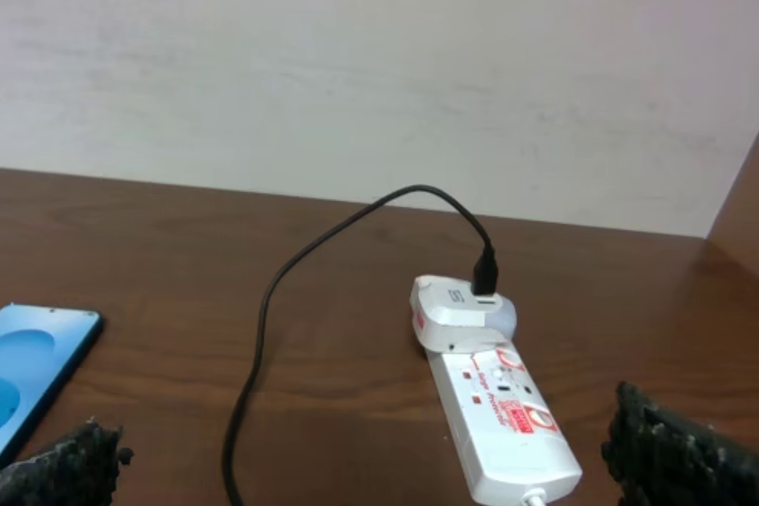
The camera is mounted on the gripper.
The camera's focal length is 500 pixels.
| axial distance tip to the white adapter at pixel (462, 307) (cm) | 23.4 |
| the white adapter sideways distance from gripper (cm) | right 8.1 |
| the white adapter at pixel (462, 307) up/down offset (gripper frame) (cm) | down 9.4 |
